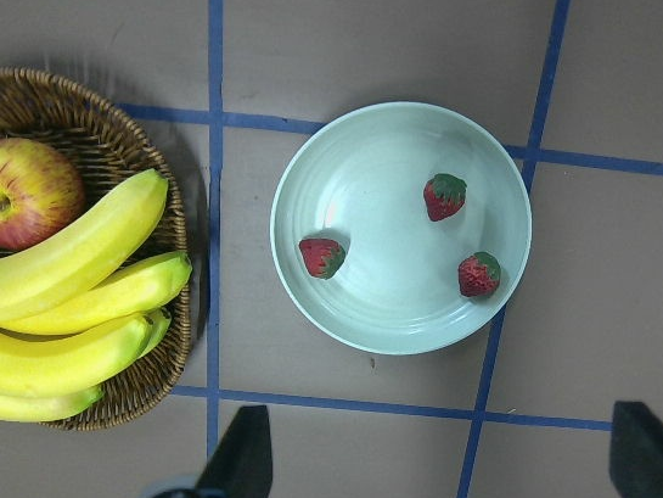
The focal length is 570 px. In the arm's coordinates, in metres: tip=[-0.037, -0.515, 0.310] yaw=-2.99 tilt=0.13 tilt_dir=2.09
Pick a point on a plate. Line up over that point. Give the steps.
Plate: pixel (389, 169)
Spot straight below the gripper: (403, 203)
Error right in the image: about -0.010 m
Error up in the image: about 0.027 m
Image right, in the arm's axes = (cos(yaw), sin(yaw)) = (cos(-2.99), sin(-2.99)) = (-0.989, -0.151)
Image up, in the arm's axes = (-sin(yaw), cos(yaw)) = (0.151, -0.989)
Move = error right * image right + error up * image up = -0.010 * (-0.989, -0.151) + 0.027 * (0.151, -0.989) = (0.014, -0.025) m
Goal = tip + move = (-0.037, -0.515) + (0.014, -0.025) = (-0.023, -0.540) m
Distance to move = sqrt(0.014^2 + (-0.025)^2) = 0.029 m
Lined up before the move (within 0.02 m)? 0.029 >= 0.02, so no
